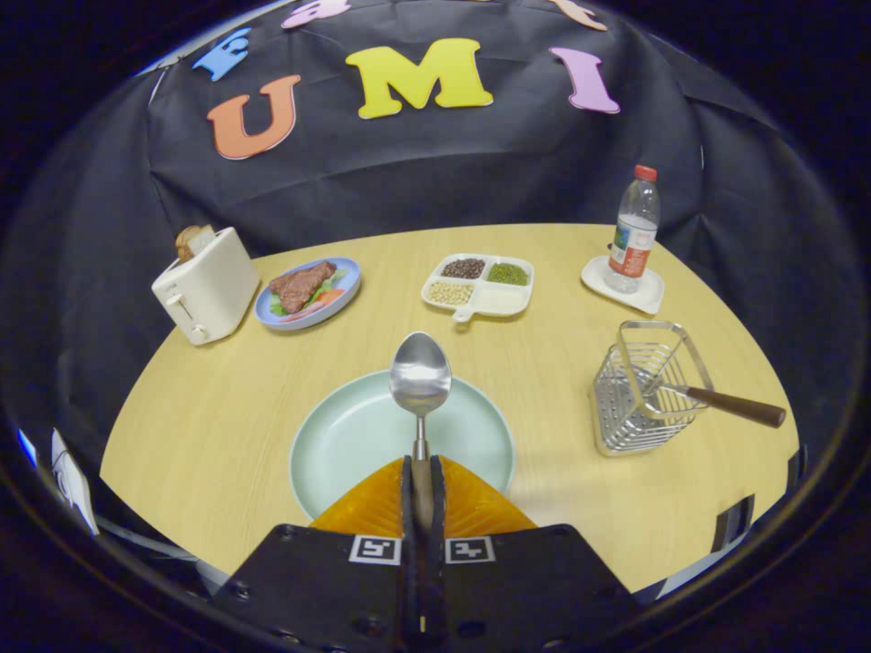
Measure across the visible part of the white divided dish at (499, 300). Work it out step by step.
Actual size ≈ 16.5 cm
Edge pixels: (422, 287), (533, 287)
Size in the image = 533 - 422 = 111 px
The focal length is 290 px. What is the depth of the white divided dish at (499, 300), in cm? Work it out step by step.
Depth = focal length * actual size / size in the image = 290 * 16.5 / 111 = 43.1 cm
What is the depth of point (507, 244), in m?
0.551
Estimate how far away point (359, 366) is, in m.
0.342
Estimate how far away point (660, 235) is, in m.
0.667
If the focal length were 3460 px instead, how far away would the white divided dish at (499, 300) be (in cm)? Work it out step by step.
Depth = focal length * actual size / size in the image = 3460 * 16.5 / 111 = 514.3 cm
